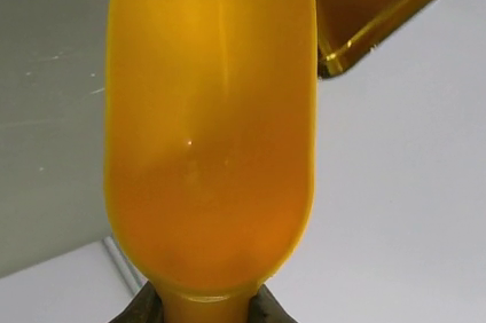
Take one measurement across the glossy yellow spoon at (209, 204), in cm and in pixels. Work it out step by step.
Actual span ≈ 4.9 cm
Edges: (106, 203), (309, 205)
Span in the image = √((309 - 106)² + (205 - 203)²) = 203 px
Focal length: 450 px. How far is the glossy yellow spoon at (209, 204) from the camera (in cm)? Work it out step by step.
Depth = focal length × actual span / span in the image = 450 × 4.9 / 203 = 10.9 cm
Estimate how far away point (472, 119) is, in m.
0.410
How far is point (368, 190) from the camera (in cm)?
49.6
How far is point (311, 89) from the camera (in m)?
0.109
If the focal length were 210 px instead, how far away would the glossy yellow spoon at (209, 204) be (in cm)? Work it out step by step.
Depth = focal length × actual span / span in the image = 210 × 4.9 / 203 = 5.1 cm
